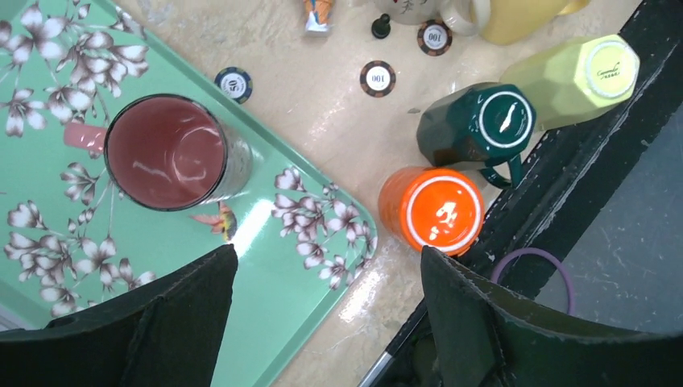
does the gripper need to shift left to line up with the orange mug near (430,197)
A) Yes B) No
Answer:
B
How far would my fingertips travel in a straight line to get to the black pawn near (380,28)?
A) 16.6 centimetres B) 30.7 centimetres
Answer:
B
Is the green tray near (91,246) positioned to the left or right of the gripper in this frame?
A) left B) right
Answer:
A
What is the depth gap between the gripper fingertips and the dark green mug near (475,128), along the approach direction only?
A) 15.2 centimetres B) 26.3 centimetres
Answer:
A
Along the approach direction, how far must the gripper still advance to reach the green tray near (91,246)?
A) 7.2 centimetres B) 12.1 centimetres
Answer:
B
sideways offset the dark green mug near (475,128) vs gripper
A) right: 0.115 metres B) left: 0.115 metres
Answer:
A
